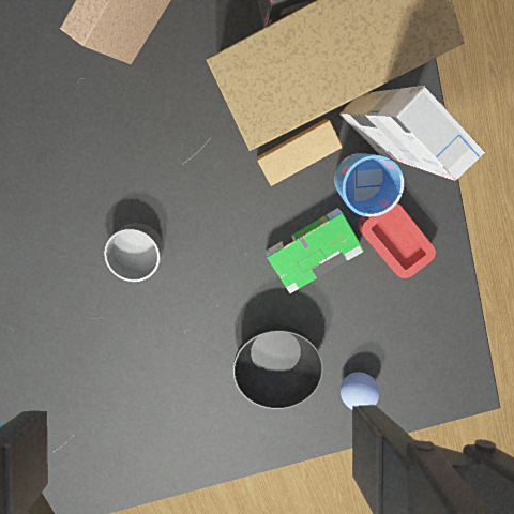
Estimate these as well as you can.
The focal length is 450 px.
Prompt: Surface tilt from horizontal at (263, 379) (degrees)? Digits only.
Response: 47

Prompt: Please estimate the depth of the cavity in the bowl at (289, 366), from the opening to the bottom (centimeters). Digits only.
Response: 3.9

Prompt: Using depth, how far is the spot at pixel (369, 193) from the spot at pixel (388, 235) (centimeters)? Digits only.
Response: 4.9

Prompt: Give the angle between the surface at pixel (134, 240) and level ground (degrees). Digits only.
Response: 0

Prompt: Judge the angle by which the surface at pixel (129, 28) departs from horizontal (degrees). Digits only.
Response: 90

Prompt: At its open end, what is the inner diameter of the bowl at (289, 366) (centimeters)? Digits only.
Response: 9.3

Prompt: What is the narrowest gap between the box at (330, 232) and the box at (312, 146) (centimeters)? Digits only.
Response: 5.8

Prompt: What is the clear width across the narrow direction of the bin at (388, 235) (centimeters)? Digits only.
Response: 2.7

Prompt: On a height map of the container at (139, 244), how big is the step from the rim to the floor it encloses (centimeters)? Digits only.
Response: 2.6

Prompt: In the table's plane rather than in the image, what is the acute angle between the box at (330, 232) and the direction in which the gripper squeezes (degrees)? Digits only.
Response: 33

